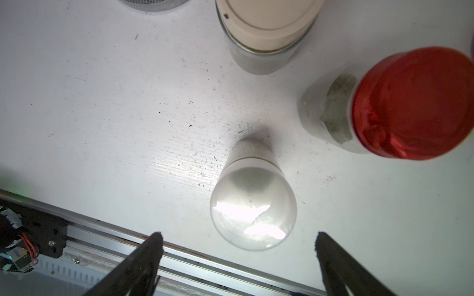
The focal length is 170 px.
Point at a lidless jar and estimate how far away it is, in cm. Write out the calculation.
Location: (252, 205)
Endpoints: (211, 217), (285, 178)
Span in the image = sqrt((285 - 211)^2 + (217 - 178)^2) = 84 px
True span: about 6.3 cm
Distance from the camera = focal length * true span / span in the image = 170 * 6.3 / 84 = 12.8 cm
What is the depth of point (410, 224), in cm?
24.9
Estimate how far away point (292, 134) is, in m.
0.238
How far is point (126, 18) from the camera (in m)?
0.227
